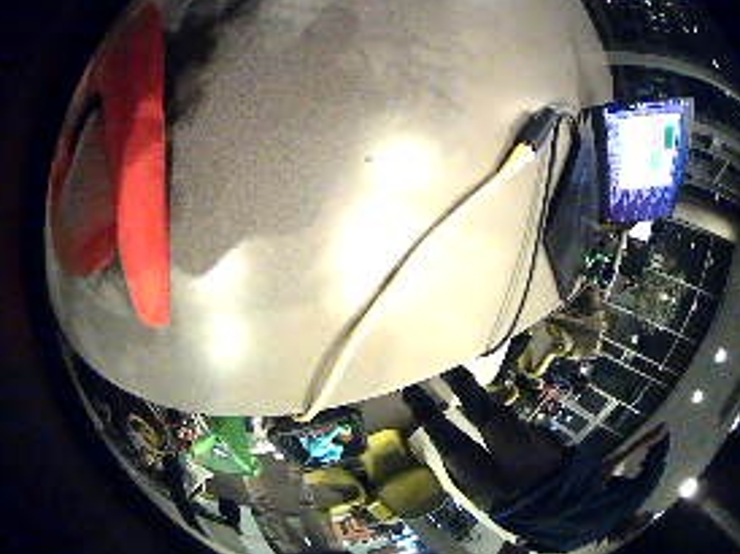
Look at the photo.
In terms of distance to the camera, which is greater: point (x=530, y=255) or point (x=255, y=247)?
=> point (x=530, y=255)
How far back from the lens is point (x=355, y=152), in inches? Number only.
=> 3.2
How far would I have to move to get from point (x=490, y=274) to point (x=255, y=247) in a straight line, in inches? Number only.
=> 6.9
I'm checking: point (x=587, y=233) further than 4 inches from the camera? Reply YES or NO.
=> YES
